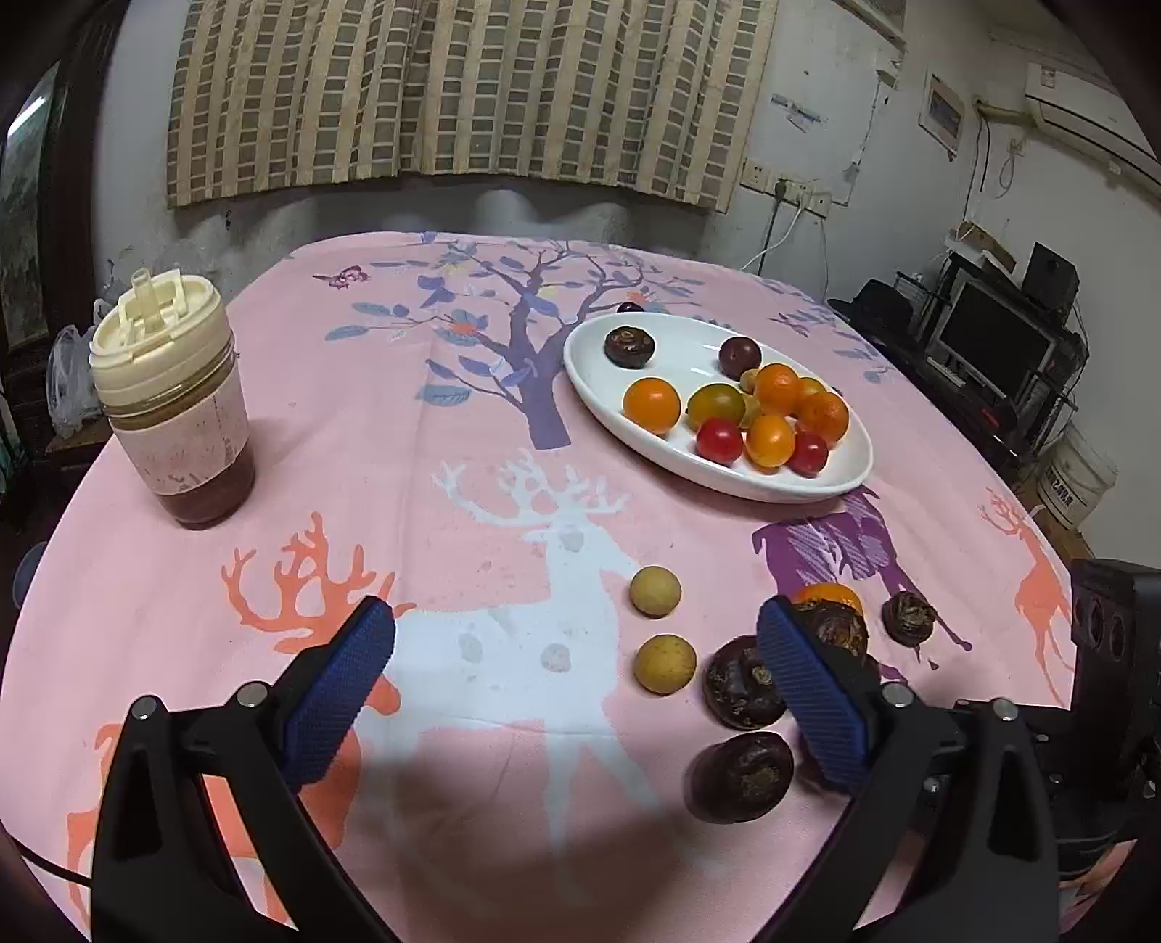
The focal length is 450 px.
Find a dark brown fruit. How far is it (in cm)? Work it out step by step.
Location: (626, 345)
Opposite edges: (604, 341), (653, 353)
Apparent size = √((653 - 604)² + (353 - 341)²) = 50 px
True size ≈ 4.2 cm
Depth = focal length · true size / apparent size = 450 · 4.2 / 50 = 37.8 cm
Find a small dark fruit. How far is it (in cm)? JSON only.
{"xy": [739, 777], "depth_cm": 12.4}
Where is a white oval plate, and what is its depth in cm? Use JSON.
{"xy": [683, 358], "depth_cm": 39.6}
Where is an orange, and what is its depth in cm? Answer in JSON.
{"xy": [776, 387], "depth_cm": 31.9}
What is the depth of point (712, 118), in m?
0.76
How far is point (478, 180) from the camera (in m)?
0.87
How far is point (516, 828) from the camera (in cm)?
12.0
